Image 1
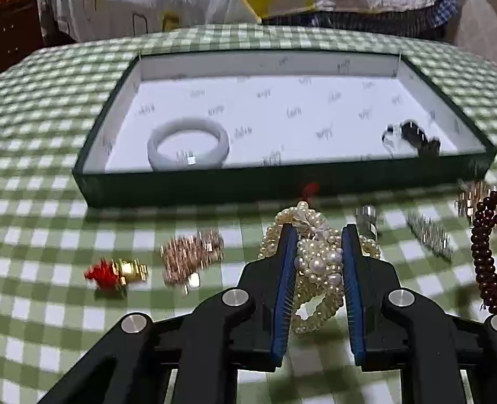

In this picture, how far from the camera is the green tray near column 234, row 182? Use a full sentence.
Seen from the camera, the green tray near column 234, row 182 lies at a depth of 21.5 cm.
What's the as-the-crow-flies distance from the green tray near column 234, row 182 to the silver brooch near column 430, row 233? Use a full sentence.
Taking depth into account, the green tray near column 234, row 182 and the silver brooch near column 430, row 233 are 13.8 cm apart.
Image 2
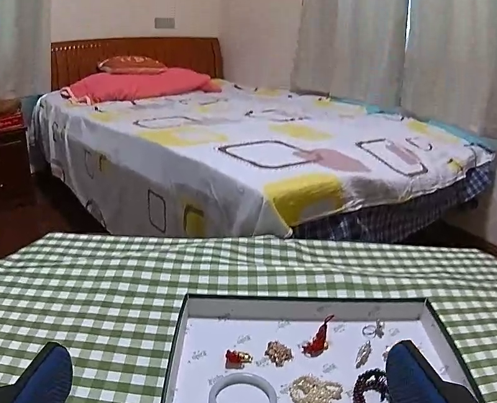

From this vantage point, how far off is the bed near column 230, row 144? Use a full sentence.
The camera's distance to the bed near column 230, row 144 comes out to 103.0 cm.
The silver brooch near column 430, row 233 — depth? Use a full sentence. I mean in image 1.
The estimated depth of the silver brooch near column 430, row 233 from the camera is 20.3 cm.
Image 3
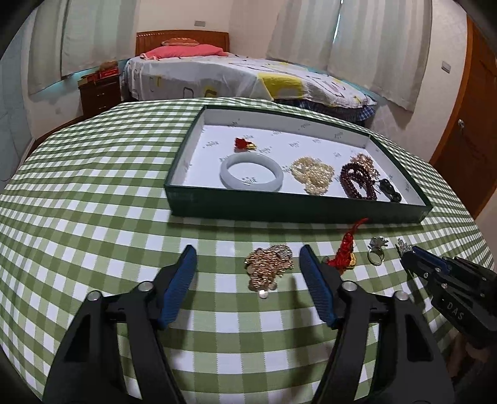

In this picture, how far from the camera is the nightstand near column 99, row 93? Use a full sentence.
The nightstand near column 99, row 93 is at a depth of 122.2 cm.
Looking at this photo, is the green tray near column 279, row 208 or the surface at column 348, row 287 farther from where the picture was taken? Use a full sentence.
Between the green tray near column 279, row 208 and the surface at column 348, row 287, the greater distance from the camera belongs to the green tray near column 279, row 208.
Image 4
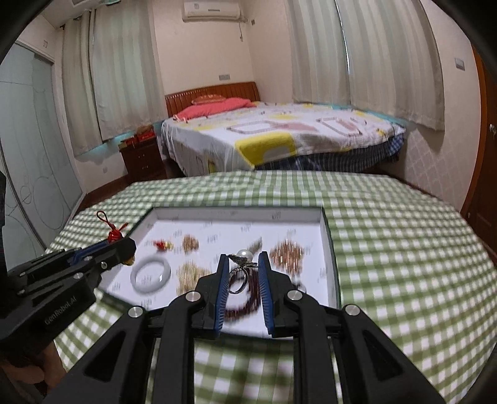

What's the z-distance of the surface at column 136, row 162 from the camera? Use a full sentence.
From where the picture was taken, the surface at column 136, row 162 is about 188.4 cm away.
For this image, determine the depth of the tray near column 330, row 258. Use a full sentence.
The range from the camera to the tray near column 330, row 258 is 21.4 cm.
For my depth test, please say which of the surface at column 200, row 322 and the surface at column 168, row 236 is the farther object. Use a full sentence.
Depth comparison of the surface at column 200, row 322 and the surface at column 168, row 236: the farther is the surface at column 168, row 236.
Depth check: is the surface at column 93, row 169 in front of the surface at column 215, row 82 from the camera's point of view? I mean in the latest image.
yes
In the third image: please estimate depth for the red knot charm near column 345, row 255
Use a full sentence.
The z-distance from the camera to the red knot charm near column 345, row 255 is 13.8 cm.
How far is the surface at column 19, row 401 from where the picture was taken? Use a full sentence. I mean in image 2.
The surface at column 19, row 401 has a depth from the camera of 7.1 cm.
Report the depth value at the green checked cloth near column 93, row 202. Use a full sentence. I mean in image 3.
Looking through the camera, the green checked cloth near column 93, row 202 is about 15.2 cm away.
